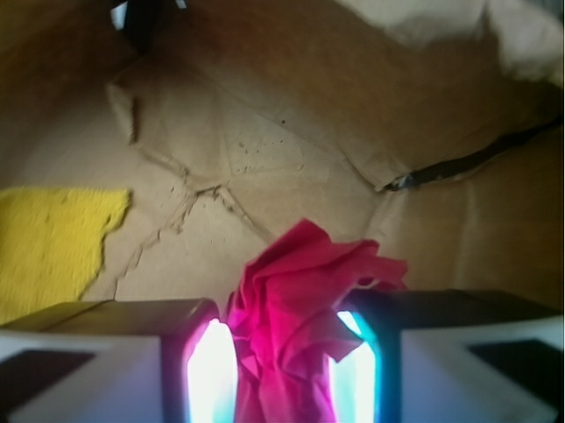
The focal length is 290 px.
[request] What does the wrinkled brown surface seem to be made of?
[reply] Brown paper
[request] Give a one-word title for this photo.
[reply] Gripping
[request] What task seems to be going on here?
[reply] A gripper seems to be picking up or holding a piece of red cloth.
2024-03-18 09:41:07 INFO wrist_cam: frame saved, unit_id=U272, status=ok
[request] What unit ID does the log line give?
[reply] U272
[request] Estimate, in the real 3D scene, the distance from the surface at 28,110 to the brown bag floor near 290,159. Round it. Tell me briefly.
[reply] roughly 0.14 metres
